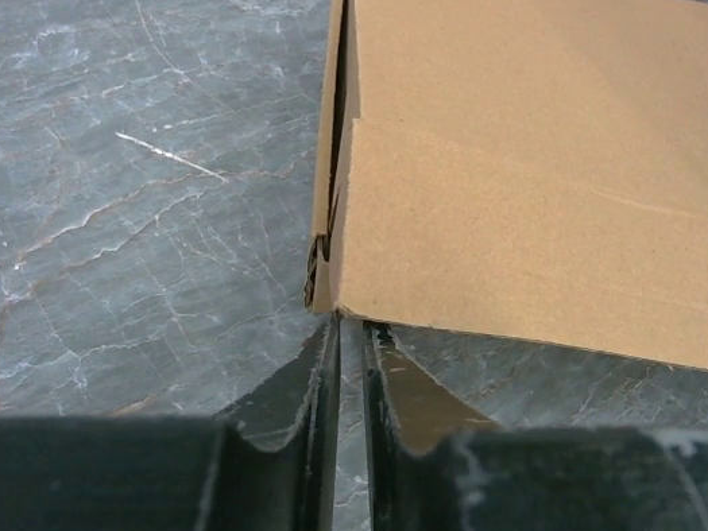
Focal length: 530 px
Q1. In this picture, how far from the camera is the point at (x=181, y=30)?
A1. Around 328 mm.

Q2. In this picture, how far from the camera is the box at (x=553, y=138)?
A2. Around 196 mm.

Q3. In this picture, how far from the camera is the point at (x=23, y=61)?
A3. Around 300 mm.

